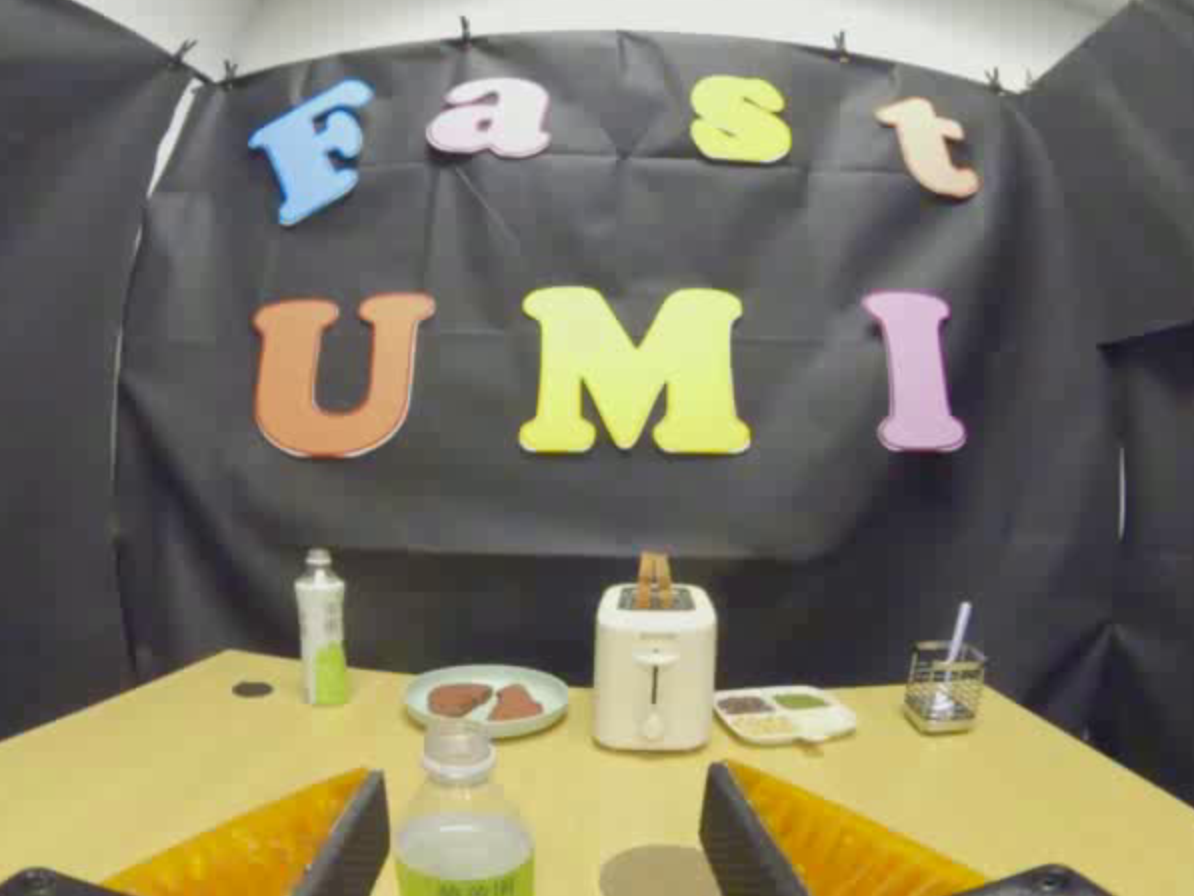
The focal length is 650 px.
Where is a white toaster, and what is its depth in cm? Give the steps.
Pixel: (657, 643)
Edges: (595, 667), (715, 667)
Size in the image = 715 − 595 = 120 px
Real size ≈ 12.6 cm
Depth = focal length × real size / size in the image = 650 × 12.6 / 120 = 68.2 cm
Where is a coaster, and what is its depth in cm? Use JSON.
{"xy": [657, 879], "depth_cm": 37.3}
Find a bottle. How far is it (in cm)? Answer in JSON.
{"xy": [461, 833], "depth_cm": 22.4}
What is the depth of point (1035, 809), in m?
0.38
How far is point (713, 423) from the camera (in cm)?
97.1
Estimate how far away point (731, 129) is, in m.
0.99
